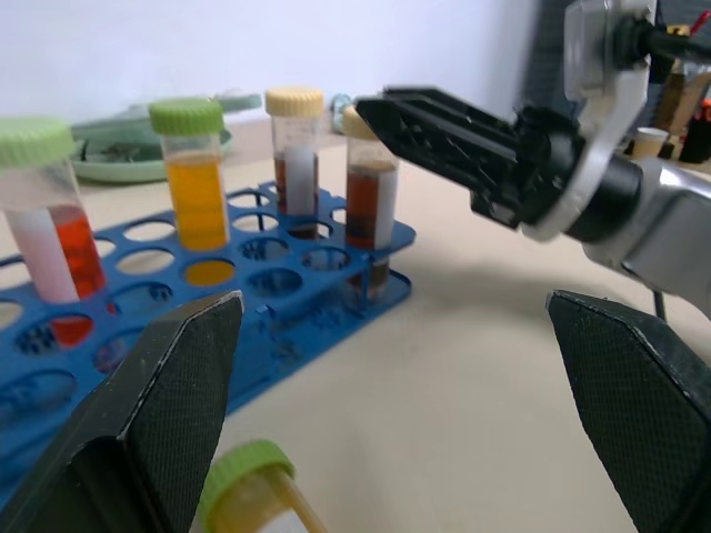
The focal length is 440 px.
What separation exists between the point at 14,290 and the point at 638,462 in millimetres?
242

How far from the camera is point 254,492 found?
0.459ft

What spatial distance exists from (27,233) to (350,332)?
0.156 meters

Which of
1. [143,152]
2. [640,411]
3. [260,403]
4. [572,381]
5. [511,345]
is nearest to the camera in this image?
[640,411]

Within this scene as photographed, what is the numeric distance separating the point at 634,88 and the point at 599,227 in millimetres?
67

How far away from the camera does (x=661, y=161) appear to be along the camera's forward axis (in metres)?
0.215

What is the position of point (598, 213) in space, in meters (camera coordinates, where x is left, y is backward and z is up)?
(-0.121, -0.217, 0.029)

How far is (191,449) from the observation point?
71mm

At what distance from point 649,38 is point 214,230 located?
0.719 ft

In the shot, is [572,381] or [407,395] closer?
[572,381]

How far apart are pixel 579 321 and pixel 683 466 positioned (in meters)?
0.033

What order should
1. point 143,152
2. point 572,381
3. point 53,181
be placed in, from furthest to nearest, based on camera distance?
point 143,152 > point 53,181 > point 572,381

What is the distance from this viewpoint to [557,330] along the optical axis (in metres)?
0.098

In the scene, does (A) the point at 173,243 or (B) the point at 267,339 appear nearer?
(B) the point at 267,339

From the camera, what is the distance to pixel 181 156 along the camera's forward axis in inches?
8.25

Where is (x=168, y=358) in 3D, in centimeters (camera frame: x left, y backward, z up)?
(2.8, -6.6, -1.3)

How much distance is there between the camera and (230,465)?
144mm

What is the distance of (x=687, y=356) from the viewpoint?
0.067 metres

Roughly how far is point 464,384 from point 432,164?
10.8cm

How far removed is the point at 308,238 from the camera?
0.278 metres

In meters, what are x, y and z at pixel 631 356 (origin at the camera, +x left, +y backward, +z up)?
(-0.046, -0.072, -0.014)

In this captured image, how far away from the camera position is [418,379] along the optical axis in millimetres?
217
